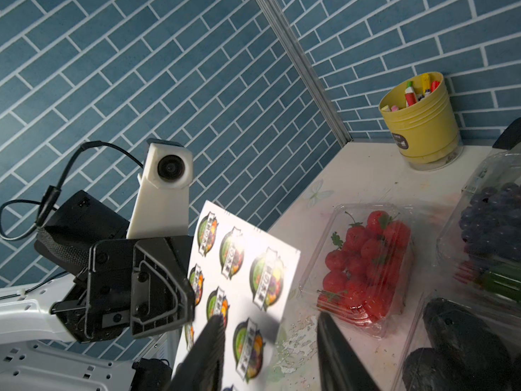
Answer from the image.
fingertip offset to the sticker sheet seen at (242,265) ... left: 0 inches, up: 0 inches, forward: 1 inch
